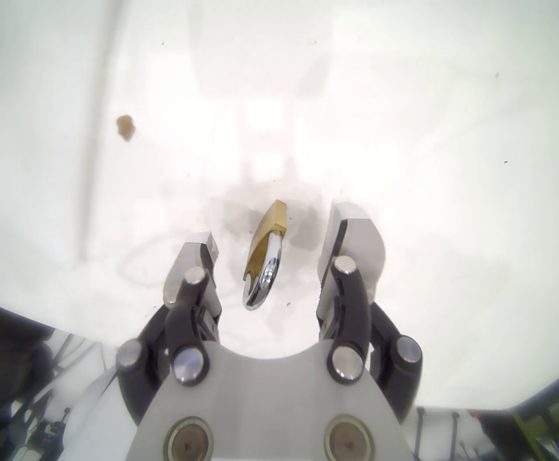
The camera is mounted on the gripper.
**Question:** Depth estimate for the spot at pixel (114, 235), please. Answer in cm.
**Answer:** Around 15.6 cm.

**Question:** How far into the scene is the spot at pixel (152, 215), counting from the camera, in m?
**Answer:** Approximately 0.147 m.

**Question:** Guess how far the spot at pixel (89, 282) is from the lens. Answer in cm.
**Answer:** Somewhere near 18.1 cm.

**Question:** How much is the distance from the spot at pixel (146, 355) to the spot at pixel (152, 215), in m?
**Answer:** Roughly 0.103 m in a straight line.

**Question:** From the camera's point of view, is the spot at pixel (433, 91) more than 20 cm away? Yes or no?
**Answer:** No

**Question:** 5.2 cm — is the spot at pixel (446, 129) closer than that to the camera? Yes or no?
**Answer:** No

